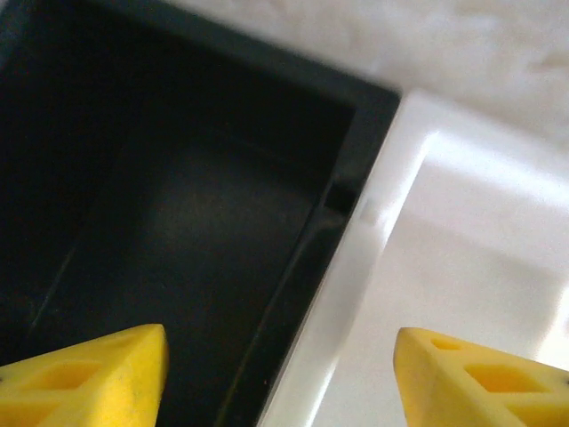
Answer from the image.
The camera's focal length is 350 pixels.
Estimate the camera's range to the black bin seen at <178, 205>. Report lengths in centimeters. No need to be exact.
17 cm
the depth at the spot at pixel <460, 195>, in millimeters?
162 mm
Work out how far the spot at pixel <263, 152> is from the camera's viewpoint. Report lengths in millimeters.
172 mm
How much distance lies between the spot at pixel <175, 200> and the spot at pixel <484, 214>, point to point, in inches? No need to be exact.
6 in
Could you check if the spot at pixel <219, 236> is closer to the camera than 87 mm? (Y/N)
N
